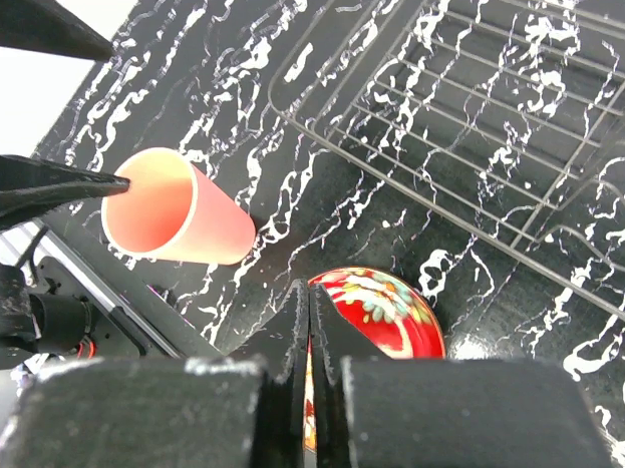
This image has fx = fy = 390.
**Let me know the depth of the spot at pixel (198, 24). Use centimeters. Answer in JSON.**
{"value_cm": 50.2}

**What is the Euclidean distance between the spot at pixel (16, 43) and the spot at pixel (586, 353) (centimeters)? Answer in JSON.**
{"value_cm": 42.1}

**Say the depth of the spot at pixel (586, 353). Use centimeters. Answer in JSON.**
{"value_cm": 29.7}

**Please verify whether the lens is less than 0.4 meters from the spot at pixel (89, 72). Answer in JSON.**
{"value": false}

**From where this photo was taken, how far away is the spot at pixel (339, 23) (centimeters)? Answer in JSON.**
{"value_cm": 43.6}

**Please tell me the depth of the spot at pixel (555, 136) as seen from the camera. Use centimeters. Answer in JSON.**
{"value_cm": 33.9}

